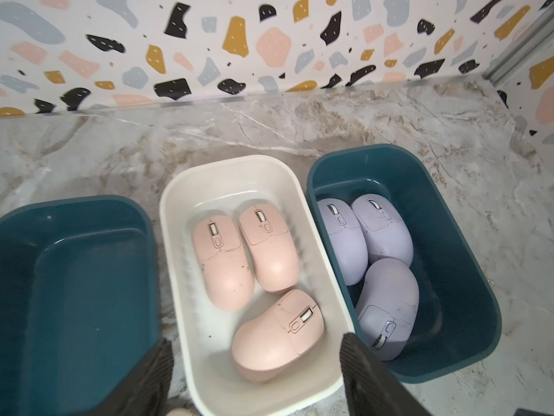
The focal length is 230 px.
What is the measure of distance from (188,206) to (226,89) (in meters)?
0.219

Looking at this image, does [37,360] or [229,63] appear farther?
[229,63]

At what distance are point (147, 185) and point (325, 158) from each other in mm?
241

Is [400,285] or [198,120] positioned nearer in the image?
[400,285]

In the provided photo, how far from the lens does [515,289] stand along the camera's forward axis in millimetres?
353

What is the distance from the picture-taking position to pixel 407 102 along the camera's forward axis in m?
0.458

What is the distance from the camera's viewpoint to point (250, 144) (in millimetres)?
362

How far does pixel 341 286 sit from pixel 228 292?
118mm

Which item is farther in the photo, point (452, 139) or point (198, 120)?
point (452, 139)

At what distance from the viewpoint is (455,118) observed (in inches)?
18.20

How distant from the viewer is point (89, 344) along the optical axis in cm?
22.6

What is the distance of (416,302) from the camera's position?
0.275 meters

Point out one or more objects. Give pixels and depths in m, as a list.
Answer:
- dark teal oval plastic bin [14, 270]: 0.215 m
- white oval plastic bin [247, 176]: 0.297 m

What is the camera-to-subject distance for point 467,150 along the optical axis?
1.434 ft

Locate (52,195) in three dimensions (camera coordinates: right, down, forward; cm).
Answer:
(-29.9, -1.6, 27.8)

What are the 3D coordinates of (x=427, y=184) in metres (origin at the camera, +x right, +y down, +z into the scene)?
(0.181, -0.025, 0.307)

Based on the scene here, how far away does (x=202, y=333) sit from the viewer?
0.252 metres

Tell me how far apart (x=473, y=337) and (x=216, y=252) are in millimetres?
290
